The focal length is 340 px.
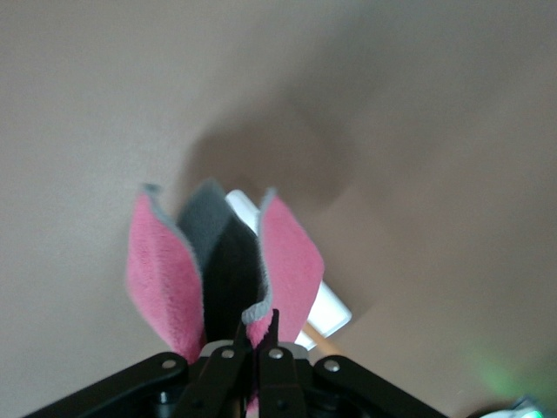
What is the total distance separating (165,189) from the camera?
0.37 metres

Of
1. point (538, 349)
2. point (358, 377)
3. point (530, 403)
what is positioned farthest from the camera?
point (530, 403)

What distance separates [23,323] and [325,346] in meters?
0.38

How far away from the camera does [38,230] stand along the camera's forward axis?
14.31 inches

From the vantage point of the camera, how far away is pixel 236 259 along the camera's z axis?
21.3 centimetres

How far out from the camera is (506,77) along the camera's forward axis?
0.38 m

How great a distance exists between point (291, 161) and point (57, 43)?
250mm

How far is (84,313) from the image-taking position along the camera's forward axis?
404 millimetres

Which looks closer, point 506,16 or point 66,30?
point 66,30

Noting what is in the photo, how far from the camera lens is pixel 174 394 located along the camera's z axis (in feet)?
0.35

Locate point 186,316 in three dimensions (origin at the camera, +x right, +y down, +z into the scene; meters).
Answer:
(-0.043, 0.048, 0.155)

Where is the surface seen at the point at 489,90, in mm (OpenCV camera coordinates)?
(238, -140, 382)

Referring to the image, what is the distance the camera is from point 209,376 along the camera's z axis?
0.337ft

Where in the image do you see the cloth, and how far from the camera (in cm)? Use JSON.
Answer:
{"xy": [287, 260], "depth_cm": 19.7}

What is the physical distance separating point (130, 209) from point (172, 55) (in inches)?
6.59

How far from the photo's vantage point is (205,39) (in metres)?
0.33

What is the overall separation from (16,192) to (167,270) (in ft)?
0.97
